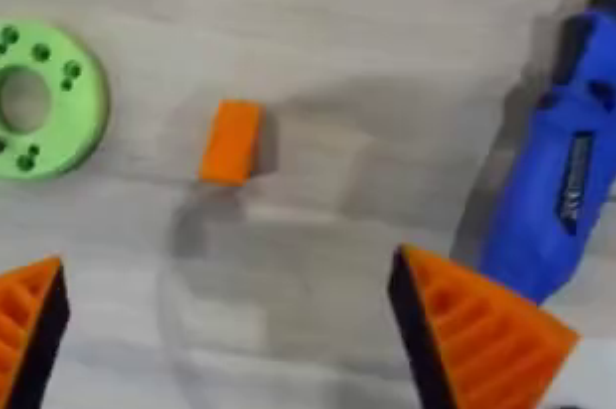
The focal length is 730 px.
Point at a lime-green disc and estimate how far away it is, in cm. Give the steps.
Location: (24, 96)
Edge pixels: (24, 20), (24, 179)
Span in pixels = 179 − 20 = 159 px
Actual span ≈ 8.5 cm
Distance = focal length × actual span ÷ span in pixels = 730 × 8.5 ÷ 159 = 39.0 cm
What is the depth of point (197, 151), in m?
0.407
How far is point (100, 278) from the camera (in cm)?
42.0
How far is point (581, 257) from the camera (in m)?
0.360
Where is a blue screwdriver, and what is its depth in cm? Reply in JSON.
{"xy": [591, 104], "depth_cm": 34.9}
